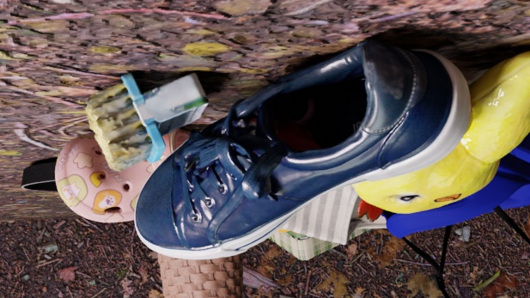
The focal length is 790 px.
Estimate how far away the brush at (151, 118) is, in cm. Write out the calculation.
Edge pixels: (86, 104), (207, 104)
Physical span across the line of sight ~ 9.0 cm
Span in pixels = 207 - 86 = 121 px
Depth = focal length * physical span / span in pixels = 790 * 9.0 / 121 = 58.8 cm
